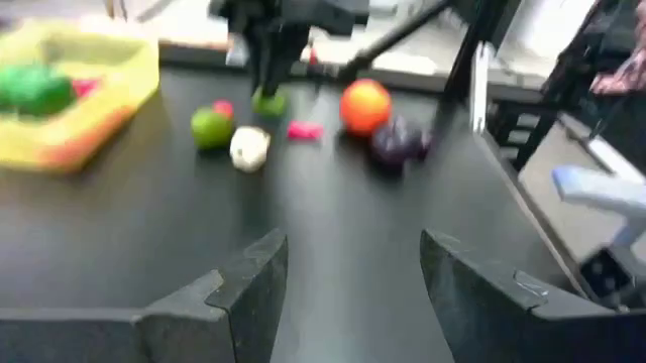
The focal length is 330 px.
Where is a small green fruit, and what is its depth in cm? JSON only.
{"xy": [212, 125], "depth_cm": 40.0}
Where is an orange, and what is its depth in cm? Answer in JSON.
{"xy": [366, 105], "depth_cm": 44.9}
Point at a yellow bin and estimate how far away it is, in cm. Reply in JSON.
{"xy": [50, 145], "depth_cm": 33.0}
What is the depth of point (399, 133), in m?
0.419
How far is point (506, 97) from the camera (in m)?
0.641
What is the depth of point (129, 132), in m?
0.422
